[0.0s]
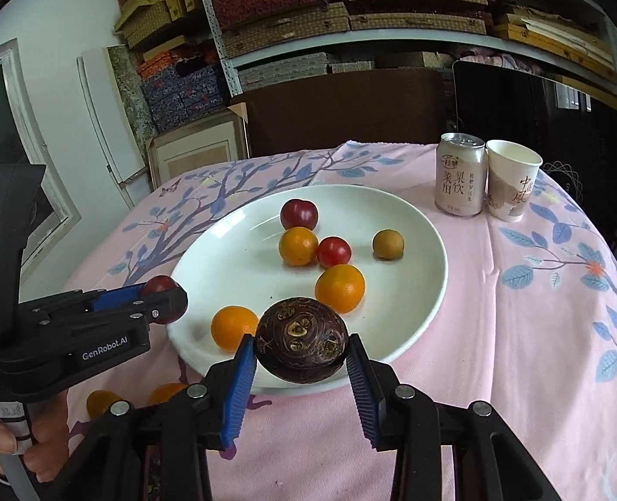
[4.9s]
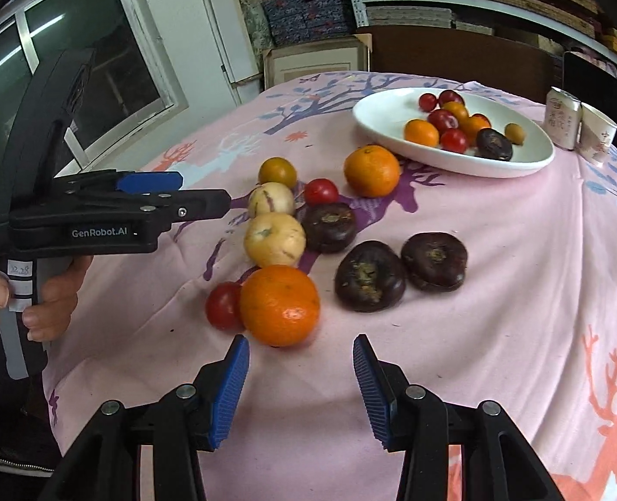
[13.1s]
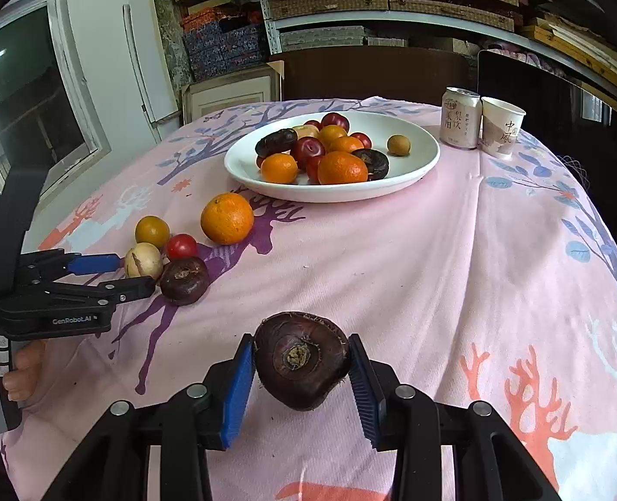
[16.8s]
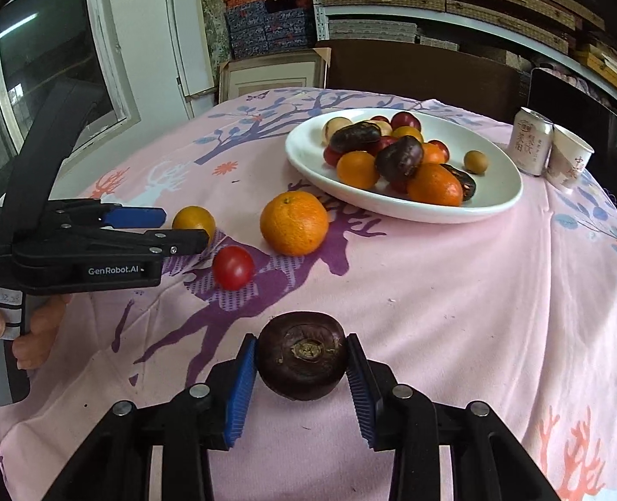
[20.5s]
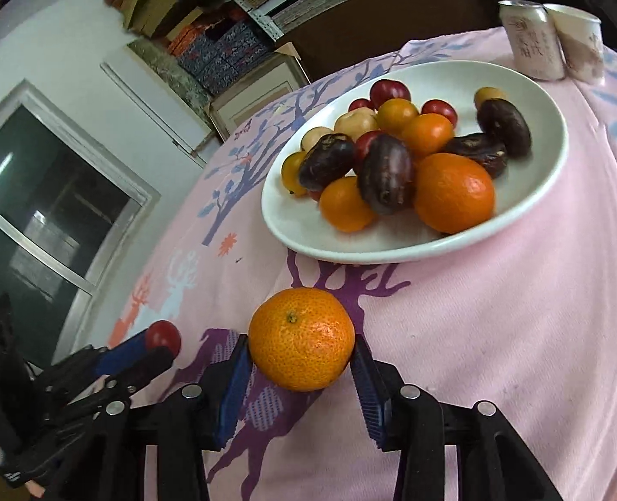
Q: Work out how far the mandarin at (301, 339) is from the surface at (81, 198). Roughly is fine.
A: 1764 mm
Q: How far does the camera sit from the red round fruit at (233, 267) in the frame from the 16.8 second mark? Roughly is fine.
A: 166 mm
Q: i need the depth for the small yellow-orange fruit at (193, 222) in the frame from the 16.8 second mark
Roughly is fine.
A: 193 mm
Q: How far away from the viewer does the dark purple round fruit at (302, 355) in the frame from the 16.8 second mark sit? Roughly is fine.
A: 105 mm
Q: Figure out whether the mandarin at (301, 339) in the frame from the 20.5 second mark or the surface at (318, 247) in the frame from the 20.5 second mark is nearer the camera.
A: The mandarin at (301, 339) in the frame from the 20.5 second mark
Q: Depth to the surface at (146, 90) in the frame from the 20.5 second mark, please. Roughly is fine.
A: 1058 mm
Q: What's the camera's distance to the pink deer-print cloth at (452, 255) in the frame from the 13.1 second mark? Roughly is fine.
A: 191 mm
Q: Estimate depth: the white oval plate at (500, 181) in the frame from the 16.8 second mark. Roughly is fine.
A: 227 mm
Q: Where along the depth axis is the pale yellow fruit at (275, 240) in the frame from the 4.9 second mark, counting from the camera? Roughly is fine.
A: 172 mm
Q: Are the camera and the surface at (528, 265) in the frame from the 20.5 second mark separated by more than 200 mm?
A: No
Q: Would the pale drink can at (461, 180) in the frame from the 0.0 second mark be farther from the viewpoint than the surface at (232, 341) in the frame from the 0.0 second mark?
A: Yes
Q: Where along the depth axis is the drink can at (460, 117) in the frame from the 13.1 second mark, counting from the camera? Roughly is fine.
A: 309 mm
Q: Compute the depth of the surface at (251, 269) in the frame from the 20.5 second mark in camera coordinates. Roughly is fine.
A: 236 mm
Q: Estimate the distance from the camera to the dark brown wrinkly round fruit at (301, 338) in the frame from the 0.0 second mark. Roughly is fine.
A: 107 mm
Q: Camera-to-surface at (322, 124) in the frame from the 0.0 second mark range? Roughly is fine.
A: 1014 mm
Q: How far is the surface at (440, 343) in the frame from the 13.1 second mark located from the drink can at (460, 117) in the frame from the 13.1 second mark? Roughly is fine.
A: 335 mm
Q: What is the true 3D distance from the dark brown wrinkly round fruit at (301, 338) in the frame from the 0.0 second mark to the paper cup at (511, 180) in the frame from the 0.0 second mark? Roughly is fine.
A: 281 mm
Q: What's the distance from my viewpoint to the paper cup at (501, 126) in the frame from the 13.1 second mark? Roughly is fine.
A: 279 mm
